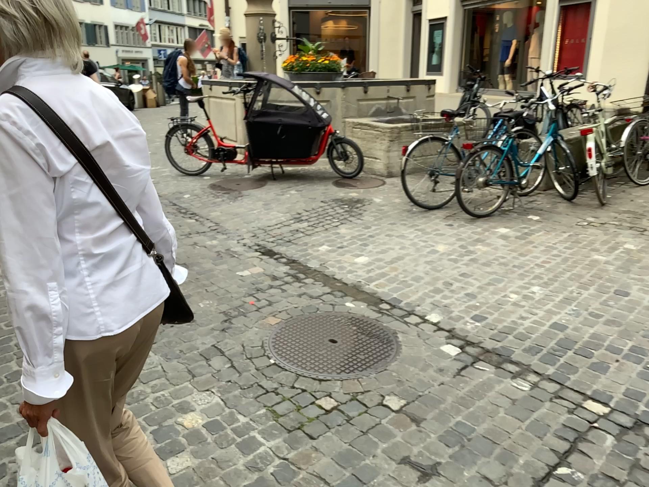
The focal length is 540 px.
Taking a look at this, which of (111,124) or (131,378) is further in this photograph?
(131,378)

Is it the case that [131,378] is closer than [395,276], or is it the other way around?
[131,378]

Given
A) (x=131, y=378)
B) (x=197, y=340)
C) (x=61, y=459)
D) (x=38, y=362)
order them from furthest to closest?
(x=197, y=340)
(x=131, y=378)
(x=61, y=459)
(x=38, y=362)

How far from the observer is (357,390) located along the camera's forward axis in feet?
8.09

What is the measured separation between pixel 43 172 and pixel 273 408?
5.20ft

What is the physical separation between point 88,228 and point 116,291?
150mm

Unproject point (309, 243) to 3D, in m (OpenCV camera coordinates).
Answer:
(-0.08, 0.00, 4.49)

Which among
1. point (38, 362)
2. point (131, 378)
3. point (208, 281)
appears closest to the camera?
point (38, 362)

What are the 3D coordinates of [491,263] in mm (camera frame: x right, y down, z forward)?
(1255, 145, 3918)

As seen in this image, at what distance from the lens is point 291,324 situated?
308cm

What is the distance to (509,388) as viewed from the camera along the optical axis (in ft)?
8.20

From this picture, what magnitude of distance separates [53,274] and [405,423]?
163 centimetres

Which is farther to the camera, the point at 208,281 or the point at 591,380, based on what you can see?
the point at 208,281

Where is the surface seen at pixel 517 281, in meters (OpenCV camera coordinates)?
(1.33, 0.25, 3.62)

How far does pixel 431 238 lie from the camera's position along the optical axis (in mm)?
4488

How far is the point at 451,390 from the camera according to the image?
248 cm

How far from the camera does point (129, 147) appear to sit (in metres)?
1.16

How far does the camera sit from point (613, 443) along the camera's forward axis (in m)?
2.12

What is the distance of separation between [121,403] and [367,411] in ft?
3.85

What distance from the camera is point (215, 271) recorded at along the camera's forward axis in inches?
154

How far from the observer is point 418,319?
10.4 feet

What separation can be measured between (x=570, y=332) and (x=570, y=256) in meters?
1.18

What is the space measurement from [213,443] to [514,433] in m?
1.20
